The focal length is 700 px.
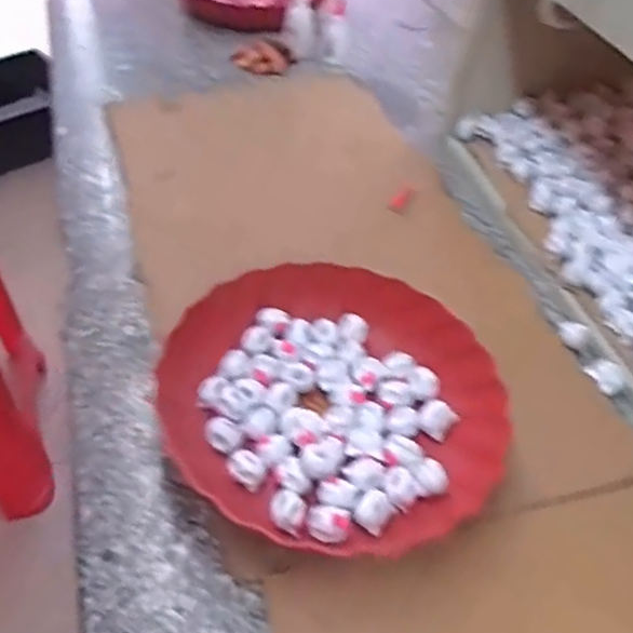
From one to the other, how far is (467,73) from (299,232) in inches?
10.25

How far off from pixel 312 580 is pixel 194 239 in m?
0.343

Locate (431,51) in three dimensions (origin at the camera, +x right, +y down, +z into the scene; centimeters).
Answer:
(17.1, -39.9, 105.2)

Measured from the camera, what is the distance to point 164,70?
93.1cm

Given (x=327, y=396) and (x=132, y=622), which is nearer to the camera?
(x=132, y=622)

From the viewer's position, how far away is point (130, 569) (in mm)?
455

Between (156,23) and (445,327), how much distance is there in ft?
2.312

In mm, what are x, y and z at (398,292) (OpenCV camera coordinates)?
(66, -21, 590)

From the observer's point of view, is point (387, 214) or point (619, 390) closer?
point (619, 390)

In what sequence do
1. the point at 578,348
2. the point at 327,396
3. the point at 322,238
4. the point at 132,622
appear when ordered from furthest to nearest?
the point at 322,238 > the point at 578,348 > the point at 327,396 > the point at 132,622

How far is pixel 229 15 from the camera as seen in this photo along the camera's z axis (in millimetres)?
930

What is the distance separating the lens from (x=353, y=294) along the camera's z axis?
59.5 cm

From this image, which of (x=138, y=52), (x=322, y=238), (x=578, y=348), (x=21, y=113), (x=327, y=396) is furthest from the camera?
(x=21, y=113)

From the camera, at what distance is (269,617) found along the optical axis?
0.448 m

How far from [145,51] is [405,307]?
59.3 cm

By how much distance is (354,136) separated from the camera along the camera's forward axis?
77.7 cm

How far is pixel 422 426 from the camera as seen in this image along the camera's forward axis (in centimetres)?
53.7

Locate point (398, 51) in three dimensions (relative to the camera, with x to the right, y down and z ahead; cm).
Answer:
(11.8, -38.8, 101.8)

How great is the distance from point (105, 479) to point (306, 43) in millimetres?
717

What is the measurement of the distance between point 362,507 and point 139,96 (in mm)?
644

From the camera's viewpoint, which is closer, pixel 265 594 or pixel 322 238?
pixel 265 594

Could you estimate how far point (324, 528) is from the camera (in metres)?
0.466

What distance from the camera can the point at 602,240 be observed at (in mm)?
682
